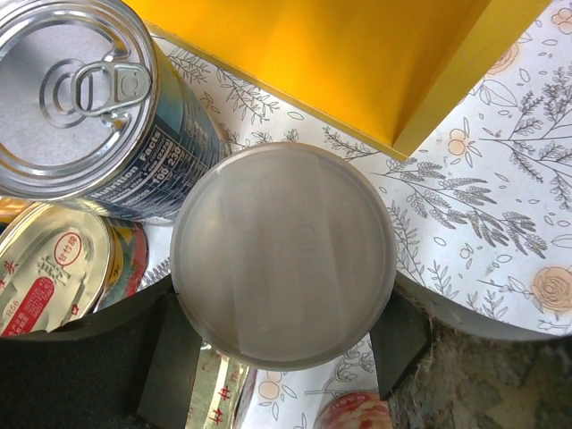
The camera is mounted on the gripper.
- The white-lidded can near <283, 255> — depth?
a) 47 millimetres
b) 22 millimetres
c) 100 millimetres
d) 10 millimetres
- c
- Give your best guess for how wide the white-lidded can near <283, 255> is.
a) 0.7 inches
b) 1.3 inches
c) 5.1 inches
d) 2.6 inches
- d
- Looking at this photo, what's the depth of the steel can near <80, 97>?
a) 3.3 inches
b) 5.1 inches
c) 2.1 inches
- b
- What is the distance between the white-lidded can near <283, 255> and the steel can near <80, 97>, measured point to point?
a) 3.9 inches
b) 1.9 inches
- a
